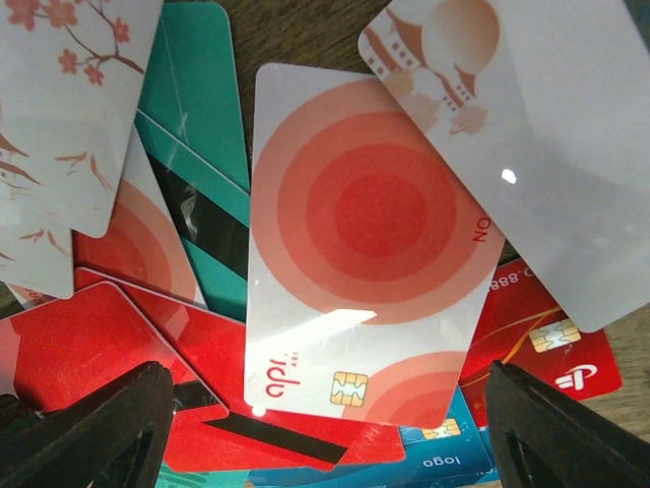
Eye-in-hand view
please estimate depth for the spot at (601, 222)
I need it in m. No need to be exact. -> It's roughly 0.08 meters from the lens.
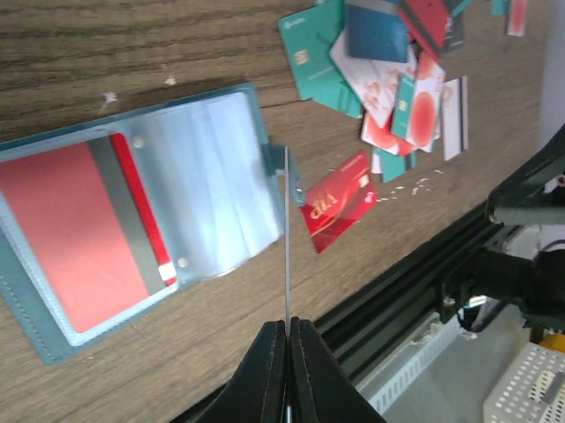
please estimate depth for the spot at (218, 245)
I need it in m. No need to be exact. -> It's roughly 0.20 meters from the lens.
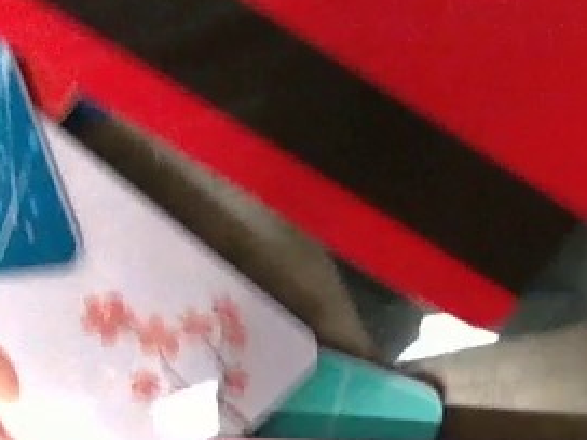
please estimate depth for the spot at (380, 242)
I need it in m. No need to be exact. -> It's roughly 0.08 meters from the lens.
